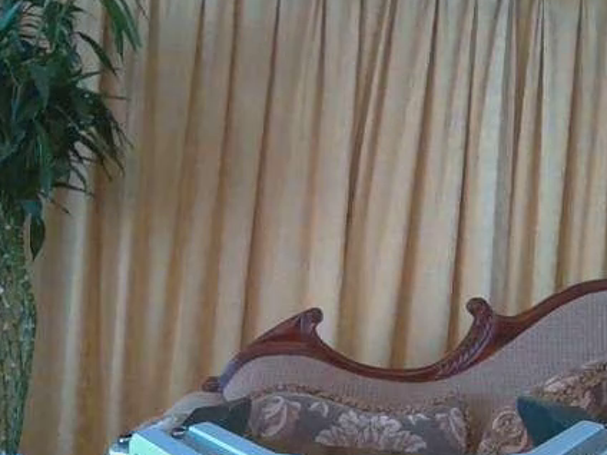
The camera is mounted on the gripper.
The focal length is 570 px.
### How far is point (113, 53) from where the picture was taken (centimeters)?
Somewhere near 254.2 cm.

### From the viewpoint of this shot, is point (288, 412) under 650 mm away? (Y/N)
N

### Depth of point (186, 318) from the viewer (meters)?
2.472 m, roughly.

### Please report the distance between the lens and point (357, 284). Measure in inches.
Depth: 95.9 in.

